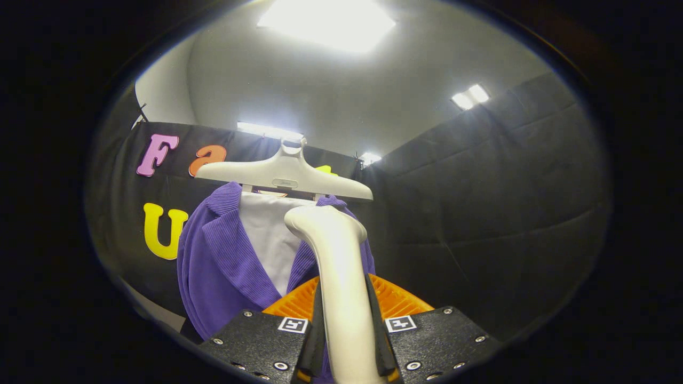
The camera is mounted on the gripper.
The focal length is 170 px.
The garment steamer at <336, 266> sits 4.7 inches from the camera.
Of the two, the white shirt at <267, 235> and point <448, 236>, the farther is point <448, 236>.
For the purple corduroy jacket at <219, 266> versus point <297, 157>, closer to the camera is the purple corduroy jacket at <219, 266>.
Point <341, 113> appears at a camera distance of 89.1 inches.
